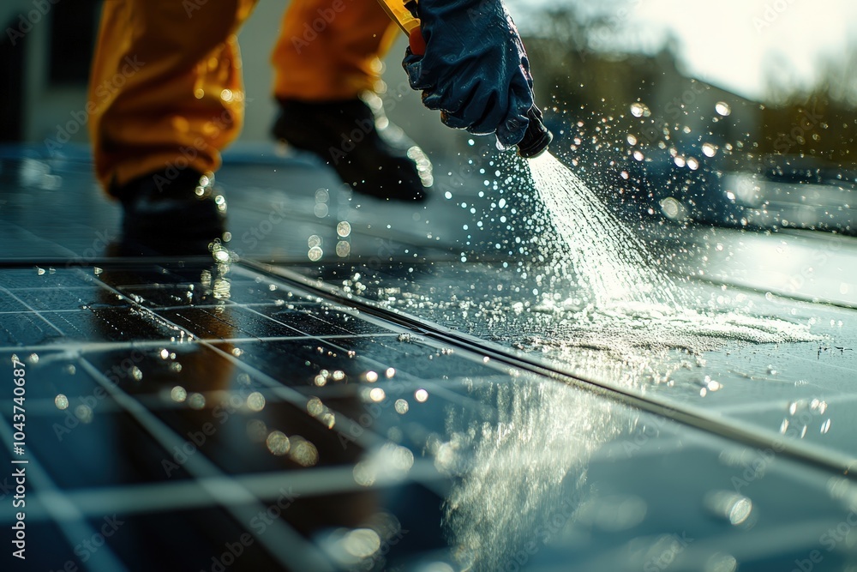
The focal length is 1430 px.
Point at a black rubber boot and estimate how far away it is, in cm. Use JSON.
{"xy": [357, 146], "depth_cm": 220.2}
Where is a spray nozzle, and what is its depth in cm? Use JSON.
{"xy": [535, 135], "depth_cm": 144.1}
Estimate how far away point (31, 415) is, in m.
1.098
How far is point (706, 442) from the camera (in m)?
1.122
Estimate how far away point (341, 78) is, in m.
2.270
